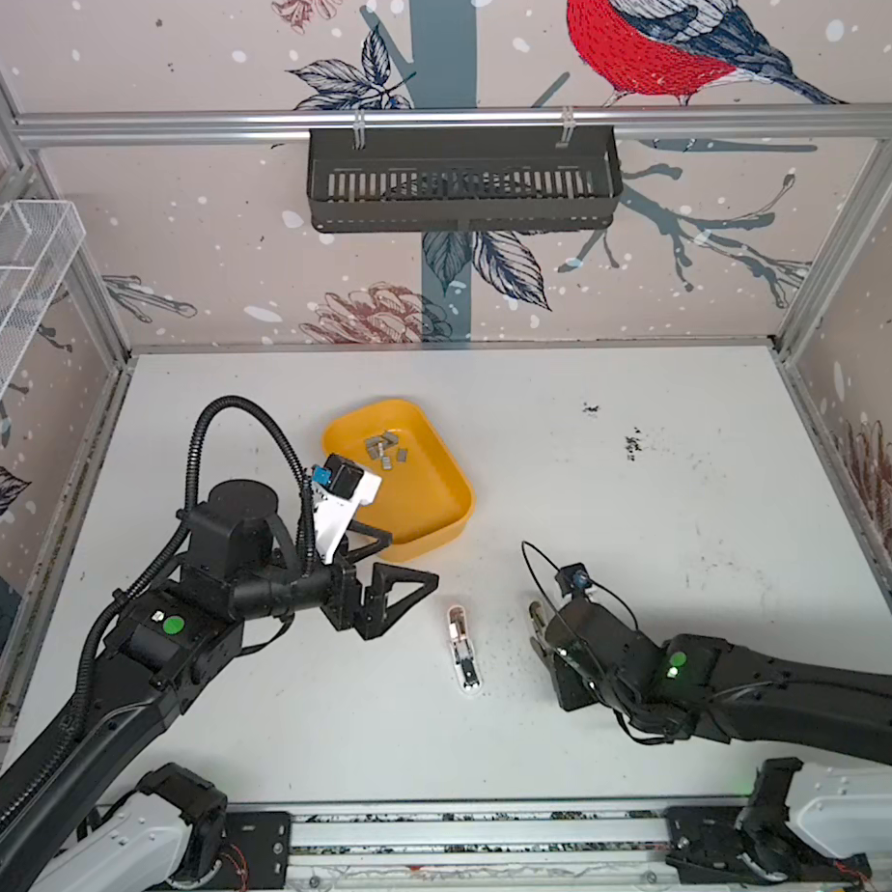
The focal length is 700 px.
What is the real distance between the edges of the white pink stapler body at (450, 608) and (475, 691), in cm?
10.3
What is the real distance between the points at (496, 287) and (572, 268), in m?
0.130
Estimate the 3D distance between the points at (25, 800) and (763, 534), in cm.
92.4
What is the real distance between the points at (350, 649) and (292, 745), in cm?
13.6
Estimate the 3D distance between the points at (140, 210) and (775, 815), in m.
1.098
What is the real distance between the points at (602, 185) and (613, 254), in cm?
22.1
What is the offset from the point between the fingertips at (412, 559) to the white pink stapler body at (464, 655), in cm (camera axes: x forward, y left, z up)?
16.1, -6.3, -15.4
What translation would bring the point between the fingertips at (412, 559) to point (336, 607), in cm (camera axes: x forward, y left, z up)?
-7.7, 6.8, -2.7
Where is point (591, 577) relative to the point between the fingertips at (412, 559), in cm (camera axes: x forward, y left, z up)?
7.5, -19.8, -3.7
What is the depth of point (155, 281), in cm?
118.2
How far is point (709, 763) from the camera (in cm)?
80.5
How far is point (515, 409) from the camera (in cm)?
114.1
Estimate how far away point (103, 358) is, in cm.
125.8
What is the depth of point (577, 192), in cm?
94.4
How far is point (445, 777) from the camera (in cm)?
79.5
